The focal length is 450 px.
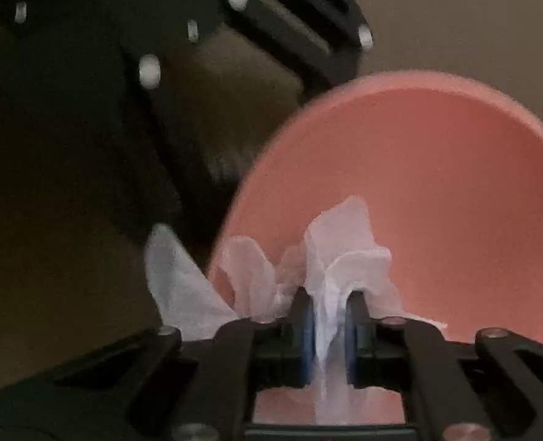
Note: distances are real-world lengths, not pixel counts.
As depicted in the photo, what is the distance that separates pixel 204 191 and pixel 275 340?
0.080 metres

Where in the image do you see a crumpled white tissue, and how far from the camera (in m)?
[330, 260], 0.134 m

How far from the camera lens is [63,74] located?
0.121m

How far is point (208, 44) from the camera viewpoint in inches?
8.41

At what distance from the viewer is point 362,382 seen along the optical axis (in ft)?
0.311

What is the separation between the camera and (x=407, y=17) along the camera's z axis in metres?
0.231

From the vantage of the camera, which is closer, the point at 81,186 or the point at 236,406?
the point at 236,406

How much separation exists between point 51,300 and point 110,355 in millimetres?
129

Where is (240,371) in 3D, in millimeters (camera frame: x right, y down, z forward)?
(-6, 26, 77)

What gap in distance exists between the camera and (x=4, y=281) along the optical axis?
0.189 meters

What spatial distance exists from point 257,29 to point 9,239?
5.73 inches

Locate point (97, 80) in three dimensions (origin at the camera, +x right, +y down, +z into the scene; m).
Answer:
(-0.052, -0.040, 0.126)

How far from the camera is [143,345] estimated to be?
86mm

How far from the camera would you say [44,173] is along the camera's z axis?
198 mm

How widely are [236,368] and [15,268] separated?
0.158 metres

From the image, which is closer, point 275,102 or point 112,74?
point 112,74

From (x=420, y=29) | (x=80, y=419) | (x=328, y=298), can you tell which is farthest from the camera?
(x=420, y=29)

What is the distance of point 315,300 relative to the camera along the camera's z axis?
0.407ft
